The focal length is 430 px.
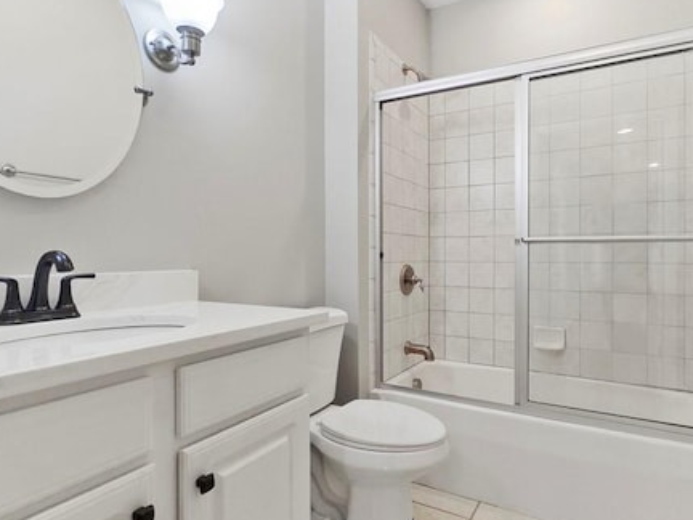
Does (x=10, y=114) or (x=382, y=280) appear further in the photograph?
(x=382, y=280)

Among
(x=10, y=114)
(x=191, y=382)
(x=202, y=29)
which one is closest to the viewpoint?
(x=191, y=382)

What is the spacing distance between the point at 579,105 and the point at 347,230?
123cm

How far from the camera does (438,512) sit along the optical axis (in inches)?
64.8

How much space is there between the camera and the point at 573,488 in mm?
1502

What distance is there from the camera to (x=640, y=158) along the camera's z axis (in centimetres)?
186

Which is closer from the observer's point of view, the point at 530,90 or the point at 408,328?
the point at 530,90

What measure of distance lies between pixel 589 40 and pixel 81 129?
2382 mm

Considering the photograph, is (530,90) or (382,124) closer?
(530,90)

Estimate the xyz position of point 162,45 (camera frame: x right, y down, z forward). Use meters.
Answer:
(-0.53, -0.64, 1.34)

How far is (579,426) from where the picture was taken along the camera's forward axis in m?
1.52

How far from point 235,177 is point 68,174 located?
545 mm

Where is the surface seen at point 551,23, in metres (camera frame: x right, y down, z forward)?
(1.14, -1.31, 2.28)

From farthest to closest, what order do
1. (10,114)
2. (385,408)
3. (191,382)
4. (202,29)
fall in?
(385,408), (202,29), (10,114), (191,382)

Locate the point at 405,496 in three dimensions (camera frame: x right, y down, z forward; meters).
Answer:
(0.20, 0.78, 1.41)

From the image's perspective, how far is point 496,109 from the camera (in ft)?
7.52

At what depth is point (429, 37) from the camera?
8.77 feet

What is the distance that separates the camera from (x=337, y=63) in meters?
2.00

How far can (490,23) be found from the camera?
2462 millimetres

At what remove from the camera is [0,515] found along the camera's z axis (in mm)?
571

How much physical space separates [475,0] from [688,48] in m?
1.44

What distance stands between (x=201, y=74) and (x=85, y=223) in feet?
2.07

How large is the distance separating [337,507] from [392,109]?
5.70 ft
